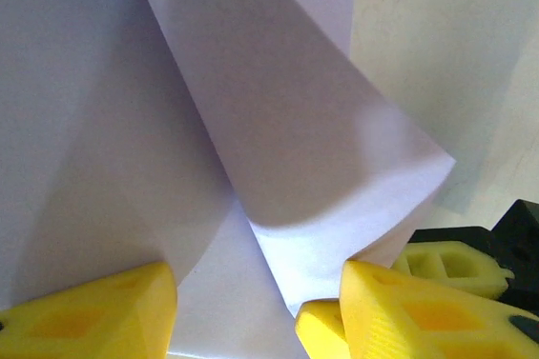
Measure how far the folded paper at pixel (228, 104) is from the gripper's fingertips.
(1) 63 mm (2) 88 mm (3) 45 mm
(3)
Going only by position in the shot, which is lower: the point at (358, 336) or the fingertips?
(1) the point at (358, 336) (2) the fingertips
(1)
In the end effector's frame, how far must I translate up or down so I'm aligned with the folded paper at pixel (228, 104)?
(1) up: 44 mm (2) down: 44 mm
(1)
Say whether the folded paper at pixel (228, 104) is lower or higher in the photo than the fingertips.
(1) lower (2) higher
(2)
